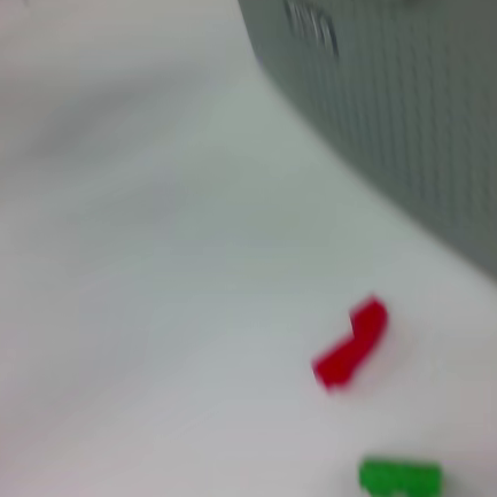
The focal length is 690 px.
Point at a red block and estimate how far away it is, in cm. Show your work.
Location: (352, 346)
Opposite edges: (322, 384), (383, 305)
Size in the image = √((383 - 322)² + (384 - 305)²) = 100 px
True size ≈ 5.0 cm
Depth = focal length · true size / size in the image = 690 · 5.0 / 100 = 34.5 cm
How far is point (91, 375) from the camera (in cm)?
37.2
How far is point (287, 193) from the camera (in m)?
0.434
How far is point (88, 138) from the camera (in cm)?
53.8
